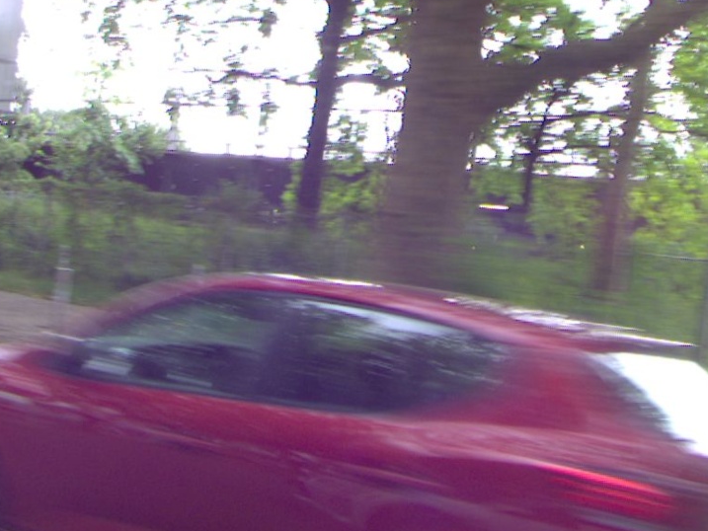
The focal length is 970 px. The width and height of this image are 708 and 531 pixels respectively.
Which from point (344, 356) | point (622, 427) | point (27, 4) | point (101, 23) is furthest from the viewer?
point (101, 23)

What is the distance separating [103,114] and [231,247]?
1046 inches

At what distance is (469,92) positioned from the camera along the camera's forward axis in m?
6.86

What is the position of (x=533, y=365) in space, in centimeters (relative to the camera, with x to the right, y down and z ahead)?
(59, 32, 322)

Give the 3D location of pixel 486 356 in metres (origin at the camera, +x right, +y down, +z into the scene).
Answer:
(0.45, 0.30, 3.29)

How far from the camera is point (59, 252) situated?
20.5 meters

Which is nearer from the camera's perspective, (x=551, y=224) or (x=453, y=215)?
(x=453, y=215)

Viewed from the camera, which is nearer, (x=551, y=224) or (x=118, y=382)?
(x=118, y=382)

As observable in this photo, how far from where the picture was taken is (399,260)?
6945 mm

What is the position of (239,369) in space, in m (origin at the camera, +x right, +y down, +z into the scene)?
(-0.43, 0.38, 3.68)

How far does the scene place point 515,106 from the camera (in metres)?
7.23

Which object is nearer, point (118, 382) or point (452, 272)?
point (118, 382)

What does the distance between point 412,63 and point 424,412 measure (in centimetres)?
414

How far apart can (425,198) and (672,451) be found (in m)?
4.03

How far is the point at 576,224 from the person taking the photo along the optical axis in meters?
27.2

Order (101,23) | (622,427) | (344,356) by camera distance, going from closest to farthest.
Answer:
1. (622,427)
2. (344,356)
3. (101,23)

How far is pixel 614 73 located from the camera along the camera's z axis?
7714 millimetres

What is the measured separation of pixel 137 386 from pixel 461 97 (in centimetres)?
371

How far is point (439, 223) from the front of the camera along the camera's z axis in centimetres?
693

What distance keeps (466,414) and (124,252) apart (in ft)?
66.4

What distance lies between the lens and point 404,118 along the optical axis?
7.00 metres

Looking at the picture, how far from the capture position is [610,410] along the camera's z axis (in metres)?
3.09

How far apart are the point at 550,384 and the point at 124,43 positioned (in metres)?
28.4
